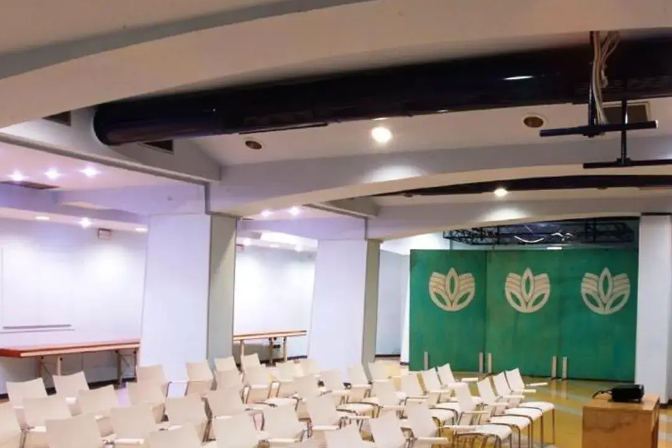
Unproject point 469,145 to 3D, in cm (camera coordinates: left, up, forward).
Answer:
(-143, 83, 736)

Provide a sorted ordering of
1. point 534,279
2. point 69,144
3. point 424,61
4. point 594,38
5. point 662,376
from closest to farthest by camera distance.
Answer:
point 594,38 < point 424,61 < point 69,144 < point 662,376 < point 534,279

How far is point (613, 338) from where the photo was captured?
1306 centimetres

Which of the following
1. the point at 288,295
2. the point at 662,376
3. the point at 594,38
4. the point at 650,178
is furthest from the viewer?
the point at 288,295

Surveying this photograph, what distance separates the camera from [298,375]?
853cm

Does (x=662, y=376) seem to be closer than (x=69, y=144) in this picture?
No

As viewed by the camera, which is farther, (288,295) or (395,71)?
(288,295)

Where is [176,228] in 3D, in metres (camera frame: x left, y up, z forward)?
(1.97, -0.06, 9.42)

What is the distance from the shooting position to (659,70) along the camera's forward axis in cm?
434

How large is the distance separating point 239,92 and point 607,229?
964cm

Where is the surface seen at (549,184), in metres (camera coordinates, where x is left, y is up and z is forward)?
(-2.93, 0.54, 9.33)

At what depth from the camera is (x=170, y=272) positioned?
372 inches

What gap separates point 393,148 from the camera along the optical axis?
307 inches

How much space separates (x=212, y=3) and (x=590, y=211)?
873 centimetres

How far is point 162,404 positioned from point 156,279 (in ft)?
9.04

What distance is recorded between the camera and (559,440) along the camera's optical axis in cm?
826

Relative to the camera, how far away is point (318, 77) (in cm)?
580

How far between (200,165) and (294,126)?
3.02 metres

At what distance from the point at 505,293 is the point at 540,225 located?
160 centimetres

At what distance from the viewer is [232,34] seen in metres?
3.77

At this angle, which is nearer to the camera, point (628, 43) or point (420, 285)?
point (628, 43)

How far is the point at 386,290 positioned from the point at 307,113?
12779 millimetres

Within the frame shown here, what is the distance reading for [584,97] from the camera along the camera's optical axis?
4.70 meters
